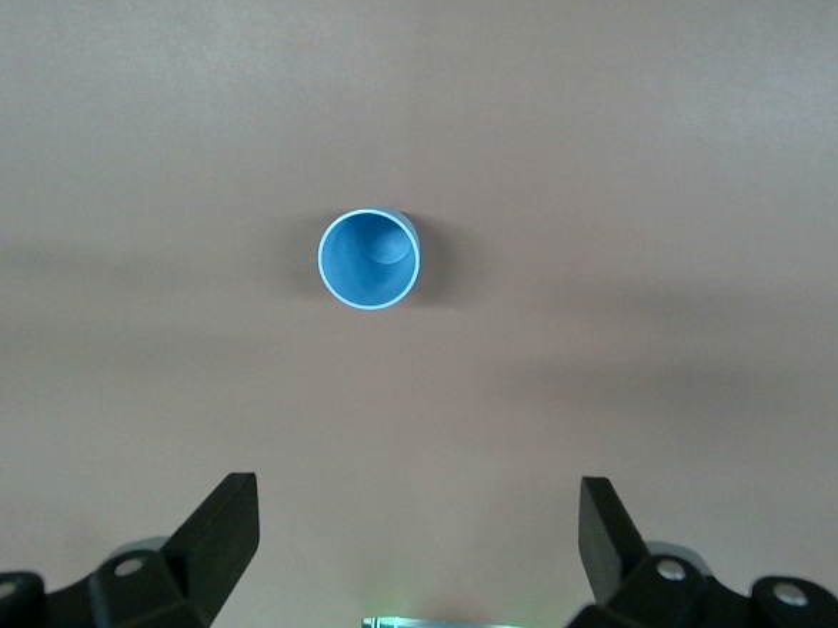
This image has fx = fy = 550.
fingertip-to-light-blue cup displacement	Left 0.072m, up 0.043m, forward 0.367m
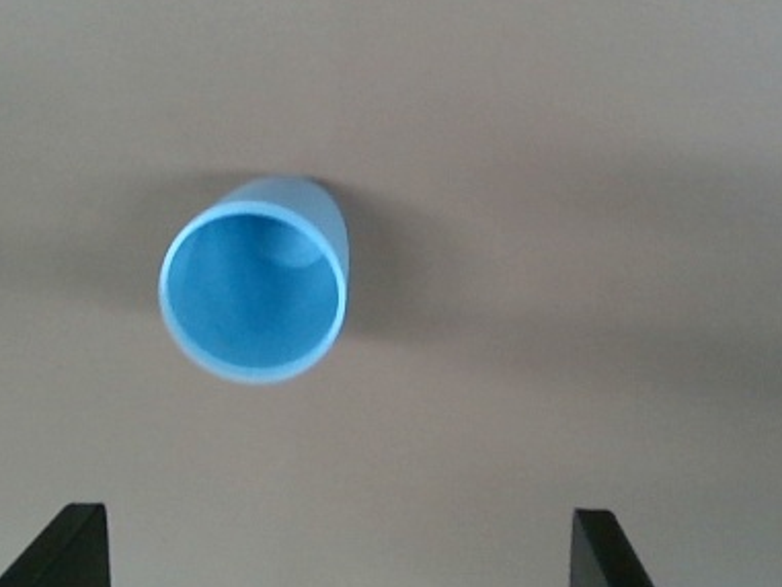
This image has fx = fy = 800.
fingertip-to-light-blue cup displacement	Left 0.063m, up 0.010m, forward 0.260m
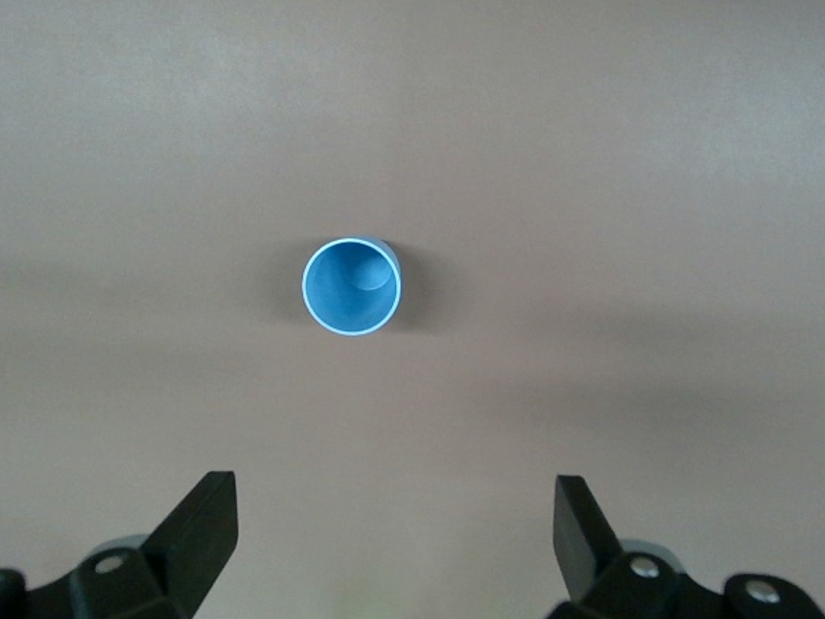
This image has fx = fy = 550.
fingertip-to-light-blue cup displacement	Left 0.067m, up 0.029m, forward 0.376m
